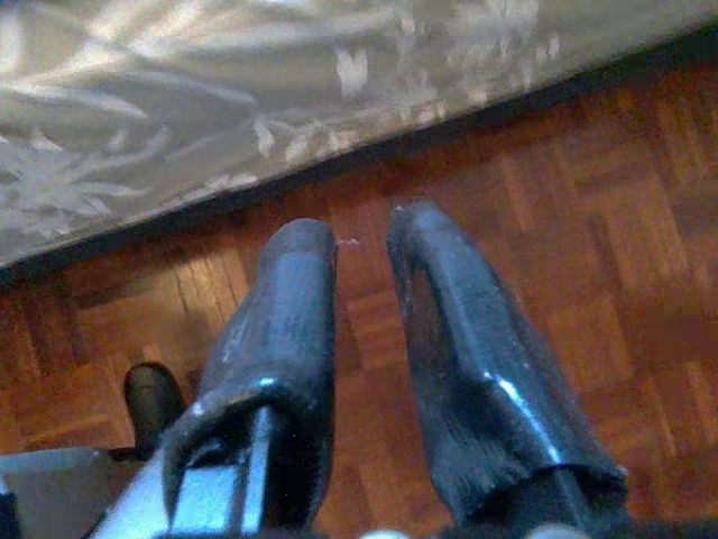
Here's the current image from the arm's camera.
What is the distance between the camera and the wooden parquet floor at [628, 225]? I need it in m. No need to be exact. Use a full sentence.
=> In camera coordinates, the wooden parquet floor at [628, 225] has a depth of 0.71 m.
Estimate how far from the lens the spot at pixel [574, 353] is. I need it in m. No need to be exact. Use a full sentence.
=> The spot at pixel [574, 353] is at a depth of 0.72 m.
The spot at pixel [126, 102] is how far from the wooden parquet floor at [628, 225]? I need it in m. No need to be exact. Use a full sentence.
=> The segment joining the wooden parquet floor at [628, 225] and the spot at pixel [126, 102] has a length of 0.72 m.
